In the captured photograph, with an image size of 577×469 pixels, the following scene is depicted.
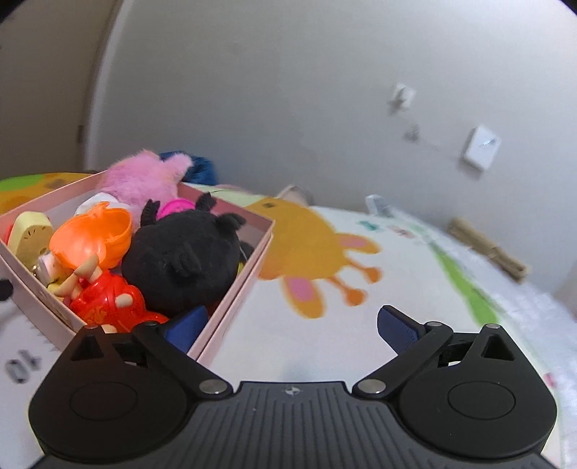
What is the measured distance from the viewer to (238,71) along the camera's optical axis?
0.957 meters

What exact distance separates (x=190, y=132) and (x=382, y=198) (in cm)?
90.2

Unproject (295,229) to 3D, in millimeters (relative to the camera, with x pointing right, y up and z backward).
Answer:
(5, 21, -373)

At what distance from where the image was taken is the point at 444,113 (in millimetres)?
860

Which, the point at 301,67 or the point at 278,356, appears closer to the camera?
the point at 278,356

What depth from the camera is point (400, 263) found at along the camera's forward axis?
0.374 m

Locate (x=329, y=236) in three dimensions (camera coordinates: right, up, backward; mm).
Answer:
(53, 11, -376)

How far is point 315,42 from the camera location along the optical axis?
85.3 centimetres

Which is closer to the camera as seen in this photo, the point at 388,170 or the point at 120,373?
the point at 120,373

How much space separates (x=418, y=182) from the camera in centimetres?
100.1

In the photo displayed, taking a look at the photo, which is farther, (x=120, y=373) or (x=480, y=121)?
(x=480, y=121)

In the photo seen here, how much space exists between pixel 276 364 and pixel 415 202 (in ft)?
3.353

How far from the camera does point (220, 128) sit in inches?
42.43

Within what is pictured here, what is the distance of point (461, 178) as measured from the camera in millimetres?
945

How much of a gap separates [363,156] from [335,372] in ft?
3.135

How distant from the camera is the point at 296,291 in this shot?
11.44 inches

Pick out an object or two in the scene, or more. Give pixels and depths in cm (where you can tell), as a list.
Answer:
- black plush [180, 263]
- cartoon play mat [325, 289]: 30.5 cm

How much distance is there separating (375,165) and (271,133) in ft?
1.453
